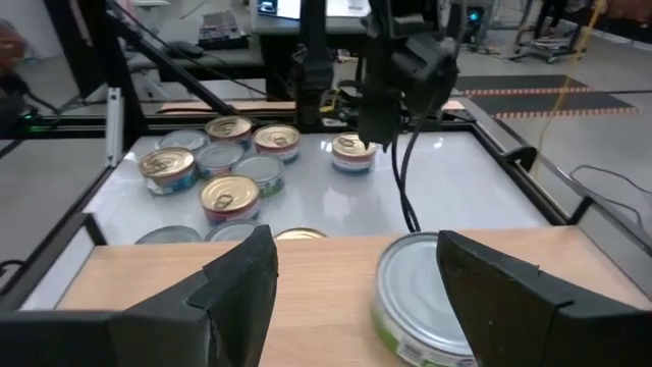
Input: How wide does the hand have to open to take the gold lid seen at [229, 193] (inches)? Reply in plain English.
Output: The estimated width of the gold lid seen at [229, 193] is 3.4 inches.
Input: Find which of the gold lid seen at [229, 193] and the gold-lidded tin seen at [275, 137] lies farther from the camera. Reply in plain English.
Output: Between the gold lid seen at [229, 193] and the gold-lidded tin seen at [275, 137], the greater distance from the camera belongs to the gold-lidded tin.
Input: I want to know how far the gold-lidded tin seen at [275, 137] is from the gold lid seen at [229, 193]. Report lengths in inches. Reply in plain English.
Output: From the gold-lidded tin seen at [275, 137] to the gold lid seen at [229, 193] it is 7.1 inches.
